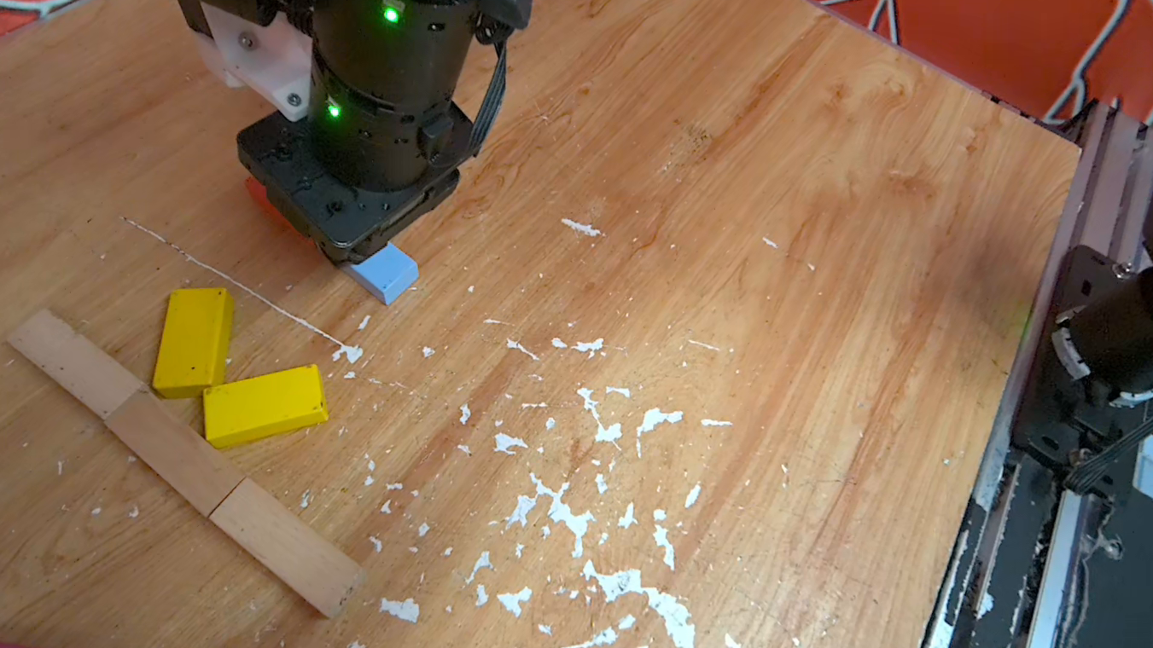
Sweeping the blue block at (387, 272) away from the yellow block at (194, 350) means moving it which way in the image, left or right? right
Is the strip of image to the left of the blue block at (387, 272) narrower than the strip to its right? yes
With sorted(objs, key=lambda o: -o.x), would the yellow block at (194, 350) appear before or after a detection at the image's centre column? after
